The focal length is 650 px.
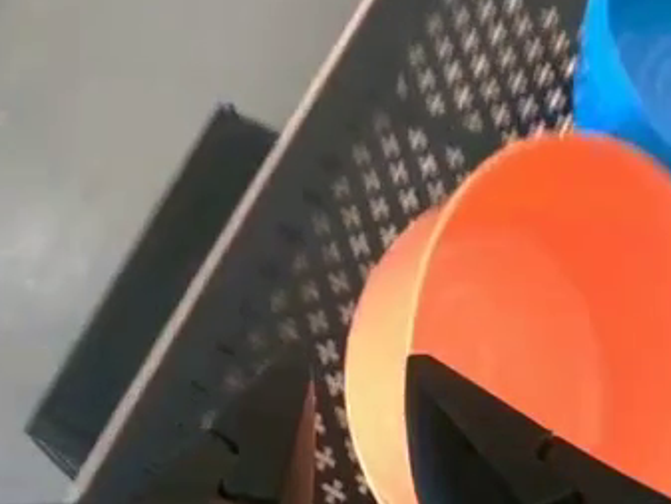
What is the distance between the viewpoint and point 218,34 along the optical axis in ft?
4.75

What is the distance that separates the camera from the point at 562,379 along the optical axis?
20.2cm

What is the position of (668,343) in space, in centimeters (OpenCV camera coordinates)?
(9.9, 2.7, 19.4)

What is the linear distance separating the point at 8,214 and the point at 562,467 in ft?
4.78

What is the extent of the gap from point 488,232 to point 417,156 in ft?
0.23

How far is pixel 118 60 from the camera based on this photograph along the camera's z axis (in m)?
1.43

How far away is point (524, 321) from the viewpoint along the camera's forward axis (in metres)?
0.20

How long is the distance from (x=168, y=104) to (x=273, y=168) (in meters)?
1.24

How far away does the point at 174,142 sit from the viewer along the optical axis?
137.0 cm

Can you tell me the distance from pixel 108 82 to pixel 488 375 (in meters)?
1.40

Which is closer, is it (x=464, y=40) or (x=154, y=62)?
(x=464, y=40)

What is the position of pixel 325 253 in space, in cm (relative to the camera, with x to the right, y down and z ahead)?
(-0.4, 0.1, 23.9)

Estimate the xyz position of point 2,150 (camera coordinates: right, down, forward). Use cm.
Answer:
(-72.6, -22.2, 137.5)

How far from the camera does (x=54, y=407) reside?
0.67m

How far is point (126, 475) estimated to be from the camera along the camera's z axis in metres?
0.21

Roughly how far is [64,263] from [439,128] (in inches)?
47.40

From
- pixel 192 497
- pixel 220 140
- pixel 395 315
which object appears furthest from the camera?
pixel 220 140

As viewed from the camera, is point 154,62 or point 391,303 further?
point 154,62

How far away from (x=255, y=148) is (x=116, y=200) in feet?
2.29

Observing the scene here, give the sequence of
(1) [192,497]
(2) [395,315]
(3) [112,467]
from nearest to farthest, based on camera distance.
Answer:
(1) [192,497] < (2) [395,315] < (3) [112,467]

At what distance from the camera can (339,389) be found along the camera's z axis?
0.738ft

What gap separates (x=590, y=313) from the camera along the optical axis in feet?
0.67

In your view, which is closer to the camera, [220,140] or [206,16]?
[220,140]
